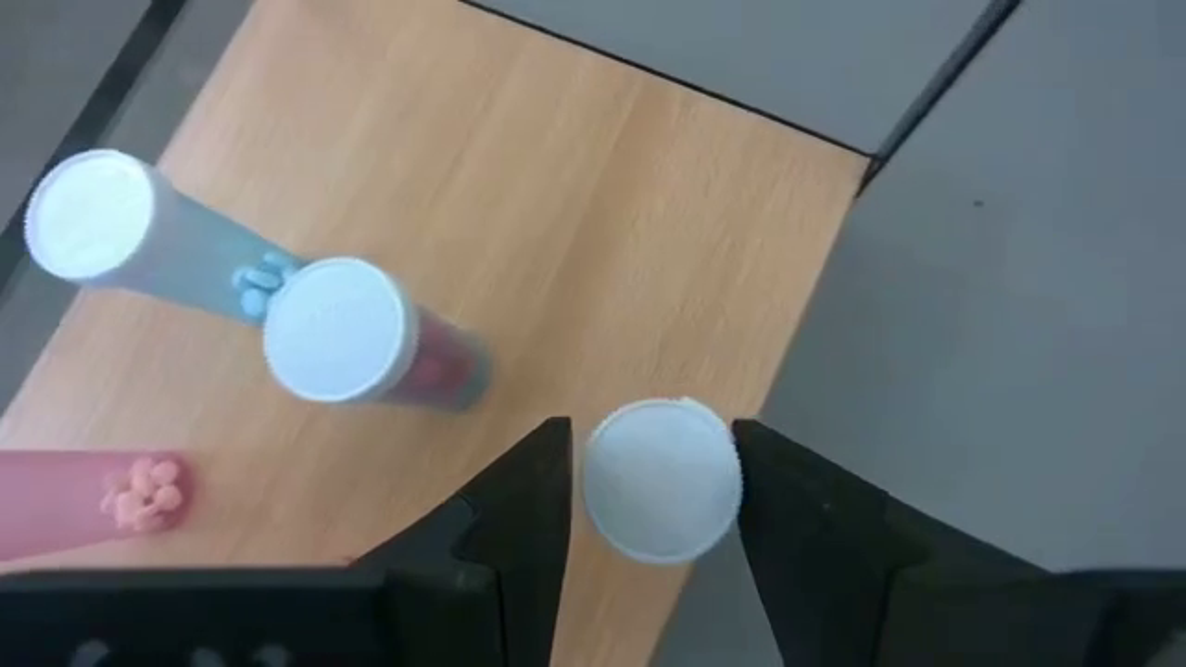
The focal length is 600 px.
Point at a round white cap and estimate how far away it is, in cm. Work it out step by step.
Position in the image: (97, 195)
Opposite edges: (59, 276), (120, 153)
Size in pixels = √((120 − 59)² + (276 − 153)²) = 137 px
True size ≈ 2.6 cm
Distance = focal length × true size ÷ size in pixels = 600 × 2.6 ÷ 137 = 11.4 cm
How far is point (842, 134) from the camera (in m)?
0.213
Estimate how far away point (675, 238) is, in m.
0.166
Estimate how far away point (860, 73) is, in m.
0.217
